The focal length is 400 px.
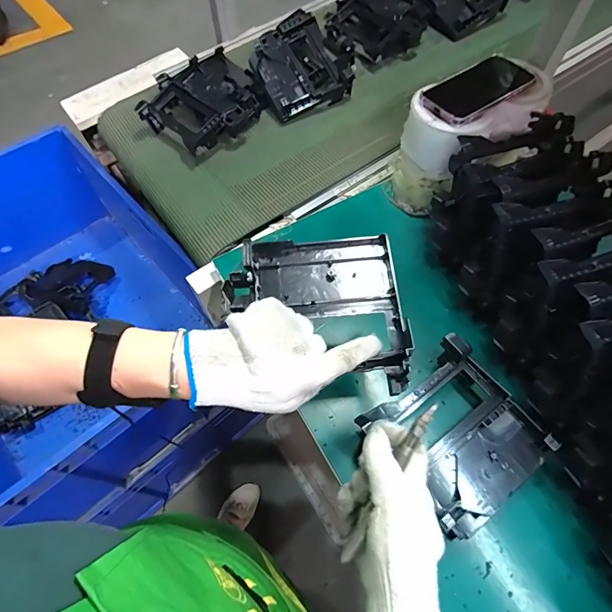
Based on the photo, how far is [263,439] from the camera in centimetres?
126.8

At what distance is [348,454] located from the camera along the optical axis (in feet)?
1.626

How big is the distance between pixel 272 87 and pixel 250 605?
0.830 meters

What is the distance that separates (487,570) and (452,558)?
0.035m

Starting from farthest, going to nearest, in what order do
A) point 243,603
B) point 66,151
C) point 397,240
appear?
point 66,151
point 397,240
point 243,603

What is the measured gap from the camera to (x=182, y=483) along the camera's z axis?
1.219 m

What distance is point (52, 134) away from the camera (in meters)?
1.052

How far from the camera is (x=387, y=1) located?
869 mm

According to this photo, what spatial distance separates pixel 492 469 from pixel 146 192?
721 mm

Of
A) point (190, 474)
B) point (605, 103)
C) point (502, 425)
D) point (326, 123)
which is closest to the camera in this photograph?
point (502, 425)

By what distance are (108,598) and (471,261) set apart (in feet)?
1.681

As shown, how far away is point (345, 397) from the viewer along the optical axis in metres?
0.528

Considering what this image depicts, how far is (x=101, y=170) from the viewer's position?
0.975 meters

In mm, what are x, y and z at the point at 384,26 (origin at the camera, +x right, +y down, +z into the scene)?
(172, -608, 868)

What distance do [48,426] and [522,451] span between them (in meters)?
1.065

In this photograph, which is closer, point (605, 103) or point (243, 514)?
point (243, 514)

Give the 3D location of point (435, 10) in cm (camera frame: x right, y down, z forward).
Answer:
(30.2, -68.6, 92.9)

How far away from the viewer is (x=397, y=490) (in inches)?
12.55

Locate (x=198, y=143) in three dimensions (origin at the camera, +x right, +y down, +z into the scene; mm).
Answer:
(-196, -295, 724)

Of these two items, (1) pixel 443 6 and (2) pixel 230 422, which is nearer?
(1) pixel 443 6

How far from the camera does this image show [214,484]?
124.3 centimetres

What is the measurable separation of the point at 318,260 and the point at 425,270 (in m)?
0.232
